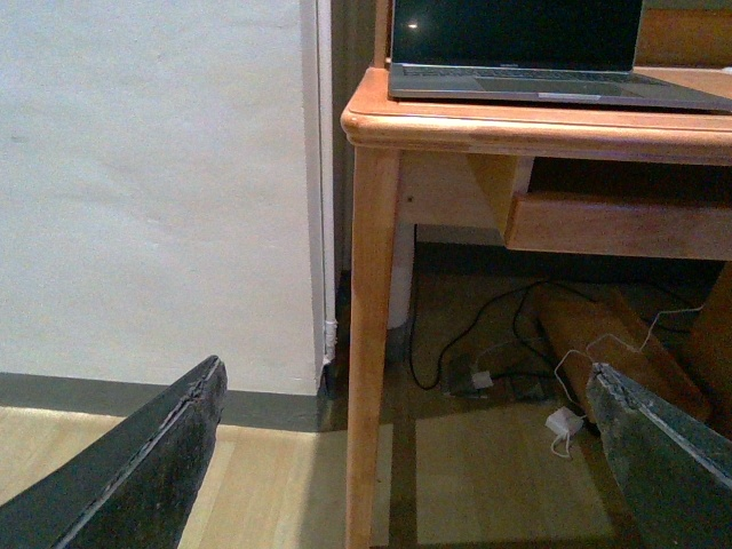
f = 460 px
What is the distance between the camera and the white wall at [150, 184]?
0.703 meters

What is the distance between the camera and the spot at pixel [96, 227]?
0.746 meters

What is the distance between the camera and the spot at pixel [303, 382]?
0.916 meters

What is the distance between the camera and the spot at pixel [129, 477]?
0.066 meters

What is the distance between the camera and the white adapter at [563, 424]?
1.021 meters

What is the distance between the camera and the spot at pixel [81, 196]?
0.718 meters

